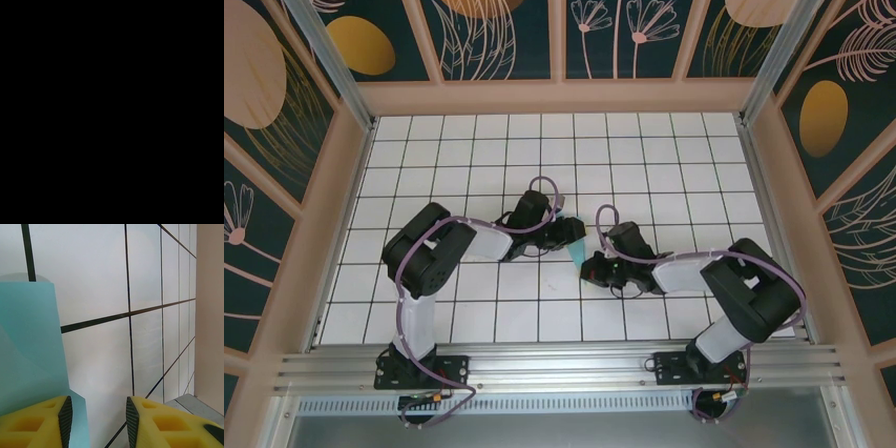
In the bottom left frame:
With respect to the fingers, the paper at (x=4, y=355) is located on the left.
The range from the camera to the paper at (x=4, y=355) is 76 millimetres.
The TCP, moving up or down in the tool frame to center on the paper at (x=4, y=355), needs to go 32 millimetres up.
